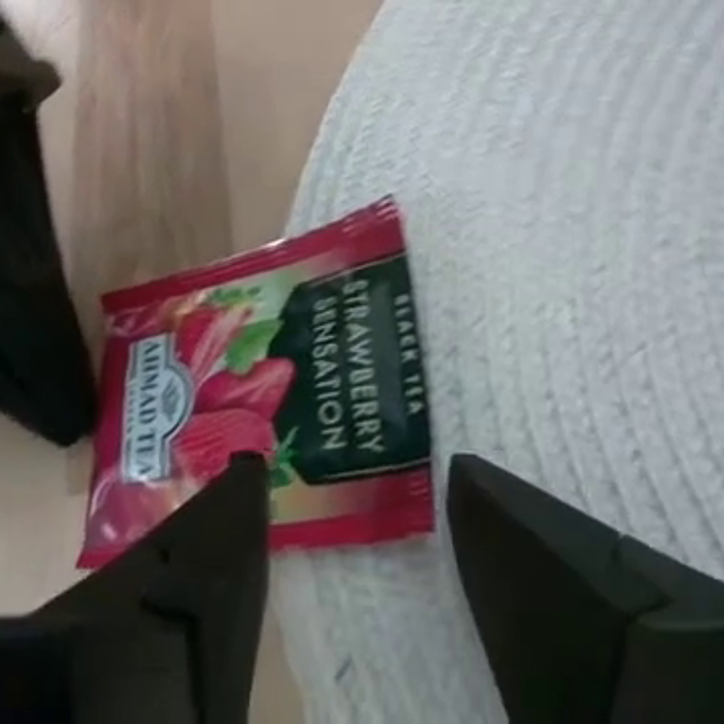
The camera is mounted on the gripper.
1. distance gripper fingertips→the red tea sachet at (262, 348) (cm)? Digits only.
3.8
